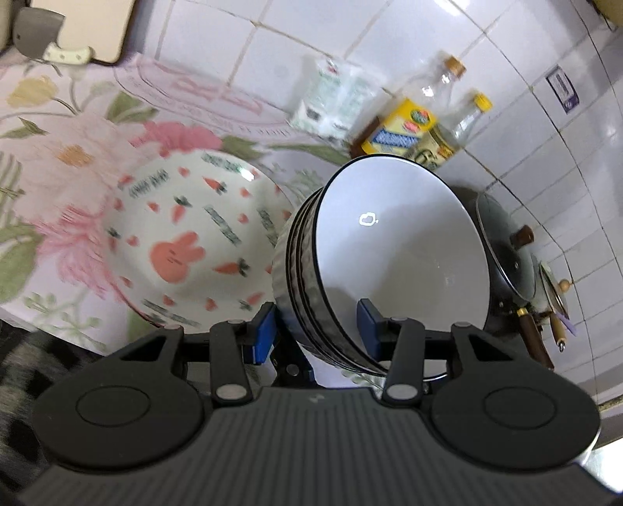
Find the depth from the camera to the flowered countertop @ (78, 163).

Roughly 247 mm.

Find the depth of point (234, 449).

Roughly 42 mm.

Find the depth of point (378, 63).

Roughly 404 mm.

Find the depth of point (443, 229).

Roughly 201 mm.

